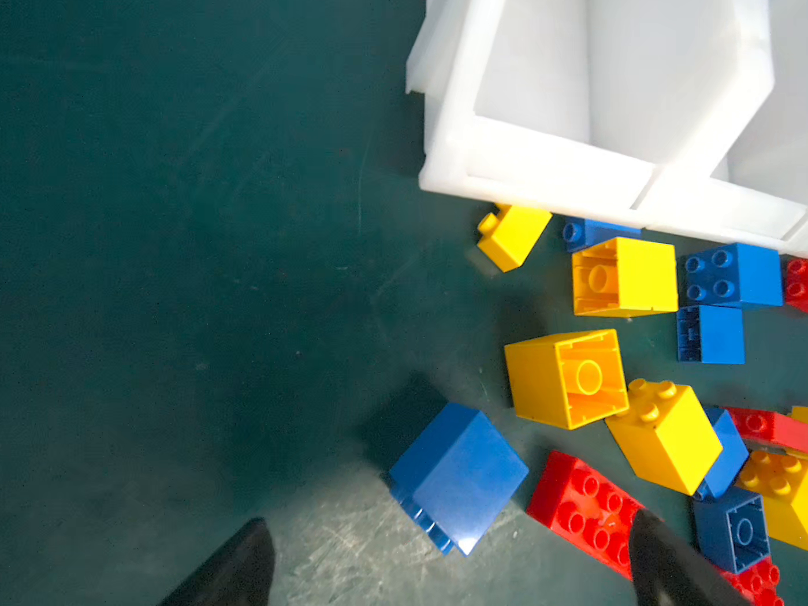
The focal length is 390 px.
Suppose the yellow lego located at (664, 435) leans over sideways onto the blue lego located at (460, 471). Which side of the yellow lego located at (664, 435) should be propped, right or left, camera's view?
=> Left
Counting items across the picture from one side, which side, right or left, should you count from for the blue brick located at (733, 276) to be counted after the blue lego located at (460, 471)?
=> Left
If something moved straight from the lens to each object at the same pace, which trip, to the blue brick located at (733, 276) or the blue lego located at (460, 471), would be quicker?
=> The blue lego
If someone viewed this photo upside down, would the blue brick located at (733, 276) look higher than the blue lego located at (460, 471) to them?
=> No
